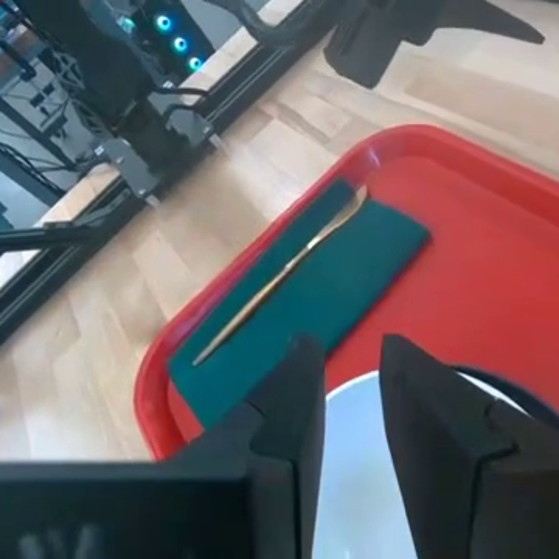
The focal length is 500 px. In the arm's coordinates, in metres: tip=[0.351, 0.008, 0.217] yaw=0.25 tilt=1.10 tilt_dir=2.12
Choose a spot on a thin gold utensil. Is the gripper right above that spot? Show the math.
Thin gold utensil: pixel (283, 275)
Going straight down, the gripper lands at: (545, 538)
Offset right in the image ≈ -0.157 m
Offset up in the image ≈ 0.222 m
Image right, in the arm's axes = (cos(yaw), sin(yaw)) = (cos(0.25), sin(0.25)) = (0.969, 0.247)
Image up, in the arm's axes = (-sin(yaw), cos(yaw)) = (-0.247, 0.969)
Move = offset right * image right + offset up * image up = -0.157 * (0.969, 0.247) + 0.222 * (-0.247, 0.969) = (-0.207, 0.176) m
Target = tip + move = (0.351, 0.008) + (-0.207, 0.176) = (0.144, 0.184) m
Length of the move = sqrt((-0.207)^2 + 0.176^2) = 0.272 m
Lined up (within 0.02 m)? 0.272 >= 0.02, so no
